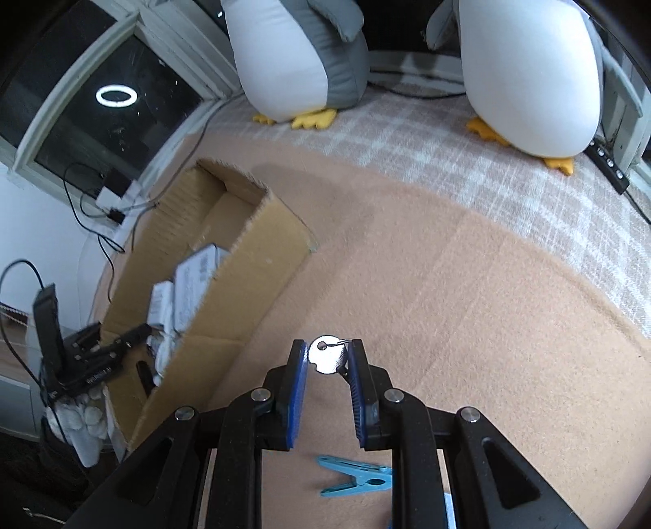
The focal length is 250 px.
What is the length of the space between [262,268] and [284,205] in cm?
4.3

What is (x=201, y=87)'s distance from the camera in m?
0.415

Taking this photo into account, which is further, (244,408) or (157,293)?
(157,293)

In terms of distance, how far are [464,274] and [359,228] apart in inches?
3.28

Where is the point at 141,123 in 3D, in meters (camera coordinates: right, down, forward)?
(-0.439, -0.376, 0.382)

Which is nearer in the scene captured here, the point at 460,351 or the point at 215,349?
the point at 460,351

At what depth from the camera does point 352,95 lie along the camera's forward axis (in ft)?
0.724

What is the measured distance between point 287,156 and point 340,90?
98 millimetres

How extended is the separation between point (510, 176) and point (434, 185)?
0.068m

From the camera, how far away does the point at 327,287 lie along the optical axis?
18.0 centimetres

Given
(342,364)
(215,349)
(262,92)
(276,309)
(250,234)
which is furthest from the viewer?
(262,92)

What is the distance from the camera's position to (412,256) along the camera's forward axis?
0.161m

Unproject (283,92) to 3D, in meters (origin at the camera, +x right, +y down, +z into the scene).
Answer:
(-0.049, -0.213, 0.220)

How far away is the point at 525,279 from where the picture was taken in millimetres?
123

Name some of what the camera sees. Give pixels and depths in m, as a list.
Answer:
- blue clothespin (357,480): 0.116 m
- key (327,360): 0.117 m
- tan blanket (468,293): 0.138 m

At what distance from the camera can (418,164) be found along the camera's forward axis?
0.183m

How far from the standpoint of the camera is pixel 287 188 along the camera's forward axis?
0.233m

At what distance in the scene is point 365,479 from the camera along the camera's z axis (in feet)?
0.377
